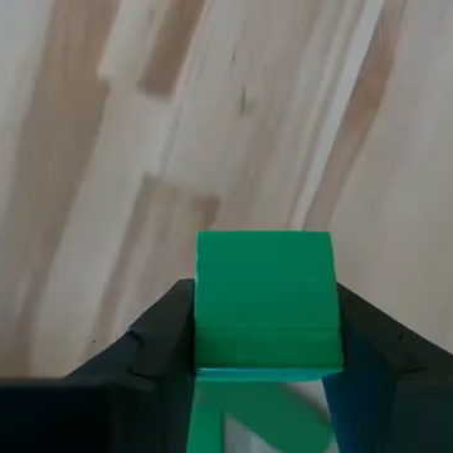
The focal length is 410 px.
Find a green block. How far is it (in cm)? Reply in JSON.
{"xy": [268, 339], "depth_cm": 7.9}
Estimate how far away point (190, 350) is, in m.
0.085
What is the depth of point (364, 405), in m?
0.072
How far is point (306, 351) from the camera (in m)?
0.078
